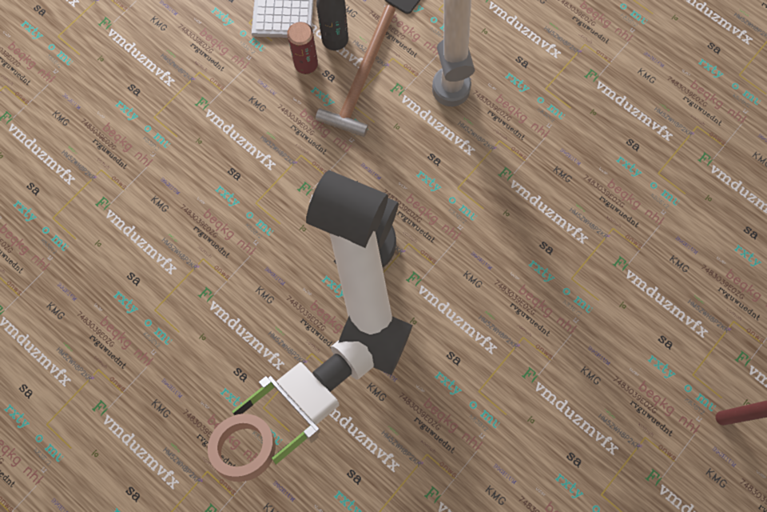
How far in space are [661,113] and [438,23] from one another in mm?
522

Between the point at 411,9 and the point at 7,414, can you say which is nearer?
the point at 7,414

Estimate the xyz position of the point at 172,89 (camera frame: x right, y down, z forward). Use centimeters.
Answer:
(-45.7, -36.1, 183.4)

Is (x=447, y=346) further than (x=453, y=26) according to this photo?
Yes

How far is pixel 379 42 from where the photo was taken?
183.6cm

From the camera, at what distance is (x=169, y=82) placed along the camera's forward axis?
183.8 cm

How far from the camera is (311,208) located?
1349mm

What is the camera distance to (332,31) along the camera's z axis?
5.831 feet

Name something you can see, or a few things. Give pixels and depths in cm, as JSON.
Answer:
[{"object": "hammer", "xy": [359, 82], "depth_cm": 180.7}, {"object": "can", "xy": [303, 47], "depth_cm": 172.6}]

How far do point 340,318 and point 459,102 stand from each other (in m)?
0.53

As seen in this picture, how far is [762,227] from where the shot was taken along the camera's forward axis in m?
1.74

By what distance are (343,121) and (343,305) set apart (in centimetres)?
39.1

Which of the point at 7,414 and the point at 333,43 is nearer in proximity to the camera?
the point at 7,414

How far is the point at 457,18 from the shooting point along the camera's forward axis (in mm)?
1501

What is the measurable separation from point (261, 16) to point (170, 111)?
11.44 inches

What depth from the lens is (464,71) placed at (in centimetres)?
168.2

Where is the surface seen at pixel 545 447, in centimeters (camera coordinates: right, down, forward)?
(31.2, 36.9, 162.8)

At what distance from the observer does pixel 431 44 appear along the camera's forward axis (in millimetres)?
1857
